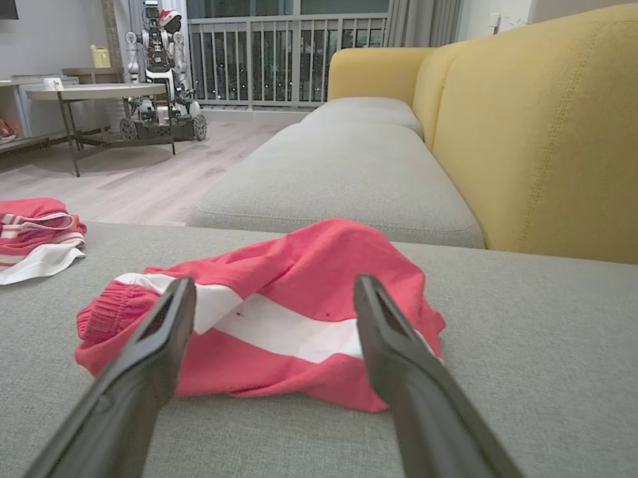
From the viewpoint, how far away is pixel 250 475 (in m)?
0.228

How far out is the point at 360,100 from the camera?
7.828 ft

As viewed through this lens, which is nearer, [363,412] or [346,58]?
[363,412]

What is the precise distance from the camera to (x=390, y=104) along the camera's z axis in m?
2.175

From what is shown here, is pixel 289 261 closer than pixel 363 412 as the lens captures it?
No

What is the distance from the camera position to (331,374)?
24.5cm

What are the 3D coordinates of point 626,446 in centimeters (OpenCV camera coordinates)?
(18.7, 12.6, 26.4)

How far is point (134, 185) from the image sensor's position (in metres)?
1.924

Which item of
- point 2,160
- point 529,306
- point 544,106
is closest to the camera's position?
point 529,306

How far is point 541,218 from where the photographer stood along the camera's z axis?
2.039 ft

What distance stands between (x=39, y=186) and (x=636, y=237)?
7.473 ft

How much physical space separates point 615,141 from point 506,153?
0.520 feet

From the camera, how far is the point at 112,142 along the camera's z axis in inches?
97.00

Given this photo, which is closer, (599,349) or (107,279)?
(599,349)

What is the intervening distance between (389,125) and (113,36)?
8.953 ft

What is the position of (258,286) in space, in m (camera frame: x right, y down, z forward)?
(-0.043, 0.034, 0.281)

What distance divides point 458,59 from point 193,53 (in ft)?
10.425

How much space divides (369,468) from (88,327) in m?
0.182

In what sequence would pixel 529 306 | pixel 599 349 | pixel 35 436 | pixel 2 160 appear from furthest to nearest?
pixel 2 160, pixel 529 306, pixel 599 349, pixel 35 436

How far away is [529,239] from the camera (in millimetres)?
640

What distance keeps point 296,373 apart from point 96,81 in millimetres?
3118

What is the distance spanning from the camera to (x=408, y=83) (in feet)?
8.236

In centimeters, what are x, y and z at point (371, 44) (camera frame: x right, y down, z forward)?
(45.7, -167.2, 341.2)
